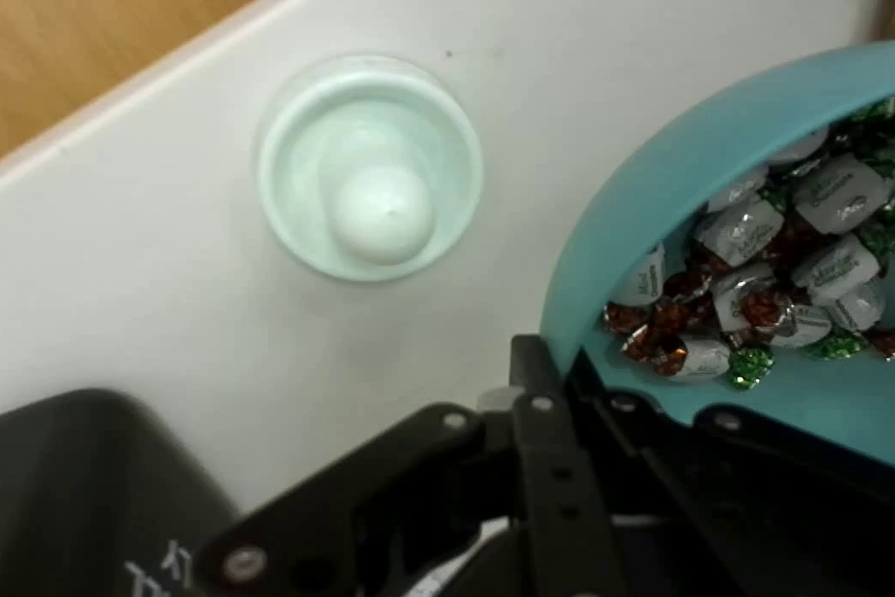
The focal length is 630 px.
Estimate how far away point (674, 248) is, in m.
0.229
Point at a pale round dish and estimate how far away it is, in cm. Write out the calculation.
Location: (370, 115)
Edges: (370, 55), (370, 282)
Size in pixels = 282 − 55 = 227 px
Real size ≈ 10.5 cm
Distance from the camera = focal length × real size ÷ size in pixels = 630 × 10.5 ÷ 227 = 29.1 cm
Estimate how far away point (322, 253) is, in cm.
28.8
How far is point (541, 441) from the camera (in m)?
0.109
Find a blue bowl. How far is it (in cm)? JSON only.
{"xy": [827, 418], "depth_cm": 23.8}
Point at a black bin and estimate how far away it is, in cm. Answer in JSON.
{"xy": [67, 487], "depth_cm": 27.1}
